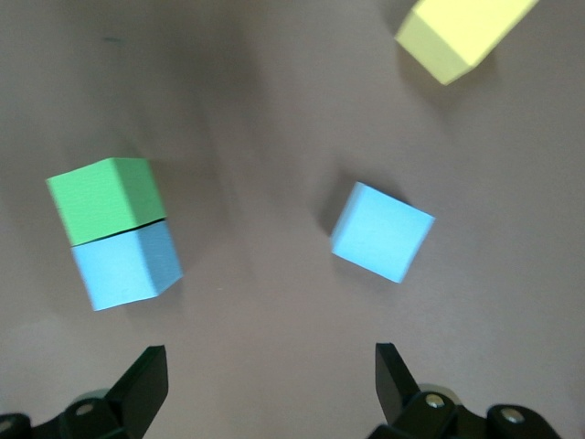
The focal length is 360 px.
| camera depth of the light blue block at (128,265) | 29.4 cm |
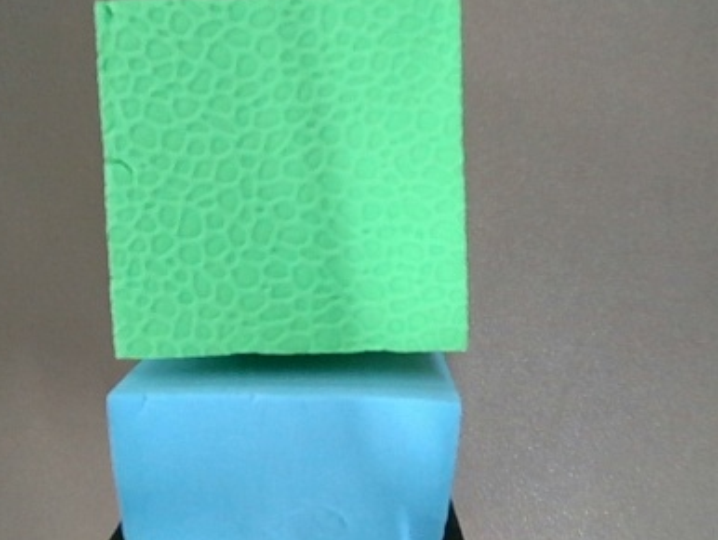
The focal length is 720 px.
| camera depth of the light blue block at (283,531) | 12.0 cm |
